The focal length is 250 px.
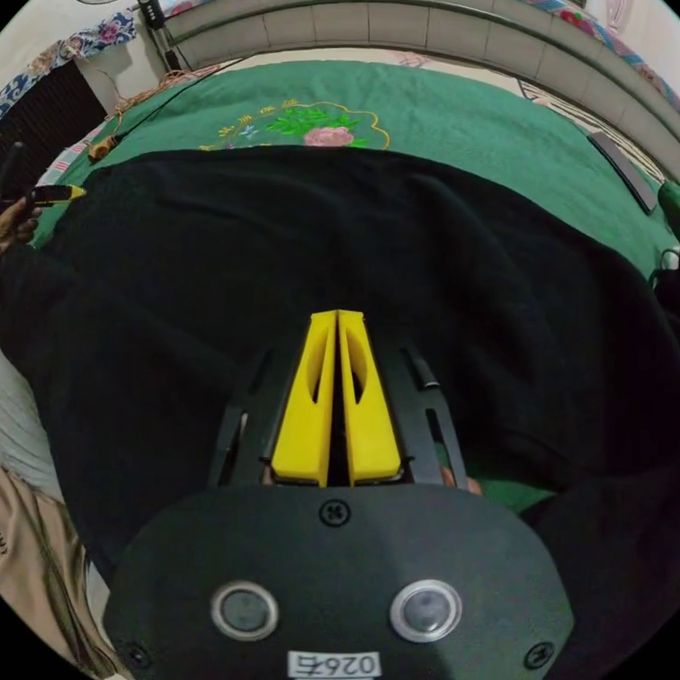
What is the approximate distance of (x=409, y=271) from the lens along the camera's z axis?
195mm

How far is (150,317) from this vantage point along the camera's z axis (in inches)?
8.06

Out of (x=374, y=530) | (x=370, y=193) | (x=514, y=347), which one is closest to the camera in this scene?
(x=374, y=530)

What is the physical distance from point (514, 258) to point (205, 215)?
1.050ft

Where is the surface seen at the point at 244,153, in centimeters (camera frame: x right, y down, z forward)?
(-12.7, -23.9, 25.7)

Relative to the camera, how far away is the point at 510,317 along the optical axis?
17.0 cm

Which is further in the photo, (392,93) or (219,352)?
(392,93)

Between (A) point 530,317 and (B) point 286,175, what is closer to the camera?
(A) point 530,317

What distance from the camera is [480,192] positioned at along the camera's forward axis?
0.208 m

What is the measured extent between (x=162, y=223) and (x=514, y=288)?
38.0 centimetres

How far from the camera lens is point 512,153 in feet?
0.750

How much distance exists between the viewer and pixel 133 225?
0.245m

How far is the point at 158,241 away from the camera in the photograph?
0.759 feet

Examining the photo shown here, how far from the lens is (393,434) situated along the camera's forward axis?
69mm

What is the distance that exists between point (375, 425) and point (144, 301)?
26.2 cm

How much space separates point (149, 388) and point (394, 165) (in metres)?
0.328

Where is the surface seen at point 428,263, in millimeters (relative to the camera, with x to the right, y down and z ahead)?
(74, -63, 195)

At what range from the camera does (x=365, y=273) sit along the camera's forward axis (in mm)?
196

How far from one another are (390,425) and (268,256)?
188 millimetres

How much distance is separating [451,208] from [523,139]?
0.787 feet

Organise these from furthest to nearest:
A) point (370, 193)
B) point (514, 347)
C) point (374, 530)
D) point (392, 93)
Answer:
1. point (392, 93)
2. point (370, 193)
3. point (514, 347)
4. point (374, 530)

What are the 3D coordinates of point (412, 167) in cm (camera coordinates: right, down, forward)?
(7.7, -18.1, 22.0)

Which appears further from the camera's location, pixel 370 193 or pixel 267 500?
pixel 370 193
